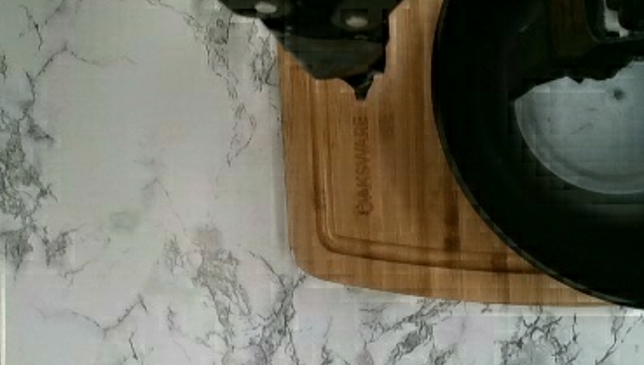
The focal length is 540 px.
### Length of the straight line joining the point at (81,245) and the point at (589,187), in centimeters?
28 centimeters

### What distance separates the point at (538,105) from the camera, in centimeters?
25 centimeters

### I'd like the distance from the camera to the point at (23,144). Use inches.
13 inches

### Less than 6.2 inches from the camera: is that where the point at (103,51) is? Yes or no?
No

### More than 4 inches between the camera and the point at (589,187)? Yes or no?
Yes

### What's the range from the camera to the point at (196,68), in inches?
12 inches

